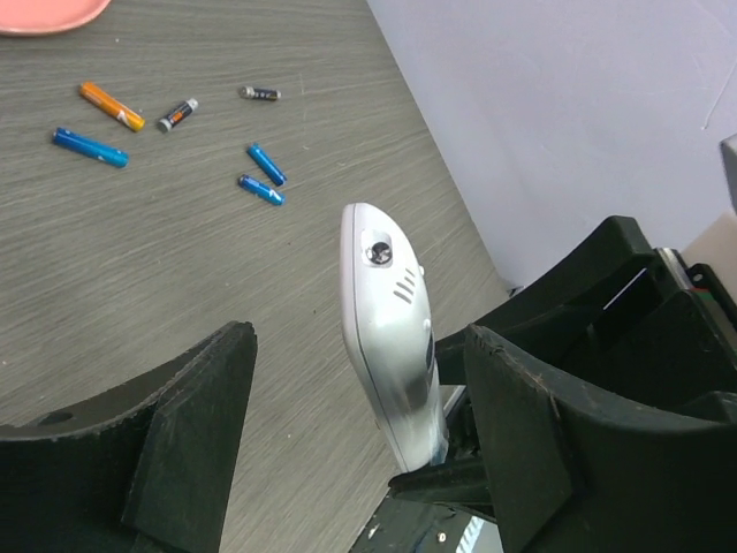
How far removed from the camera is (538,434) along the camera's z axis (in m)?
0.087

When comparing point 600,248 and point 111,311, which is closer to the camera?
point 600,248

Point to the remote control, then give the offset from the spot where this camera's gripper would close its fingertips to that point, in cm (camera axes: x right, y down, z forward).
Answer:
(386,334), offset (0.7, -0.5, -4.5)

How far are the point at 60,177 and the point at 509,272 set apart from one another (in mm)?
622

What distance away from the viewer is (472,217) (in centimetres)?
72.3

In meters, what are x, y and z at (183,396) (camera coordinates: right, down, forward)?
(-0.038, 0.024, 0.091)

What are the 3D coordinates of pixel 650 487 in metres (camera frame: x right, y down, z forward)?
(0.035, 0.026, 0.055)

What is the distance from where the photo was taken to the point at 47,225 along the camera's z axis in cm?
26.9

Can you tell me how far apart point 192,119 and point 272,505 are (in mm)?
306

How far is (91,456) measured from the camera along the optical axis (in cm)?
6.1

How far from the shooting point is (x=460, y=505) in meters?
0.185

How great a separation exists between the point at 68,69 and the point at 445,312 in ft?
1.435

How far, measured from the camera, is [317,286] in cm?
41.7

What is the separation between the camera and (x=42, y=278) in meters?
0.259

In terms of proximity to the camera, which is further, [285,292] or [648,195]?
[648,195]

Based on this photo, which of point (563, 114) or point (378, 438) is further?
point (563, 114)

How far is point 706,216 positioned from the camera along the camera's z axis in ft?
1.880

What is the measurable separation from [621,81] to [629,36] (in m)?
0.050
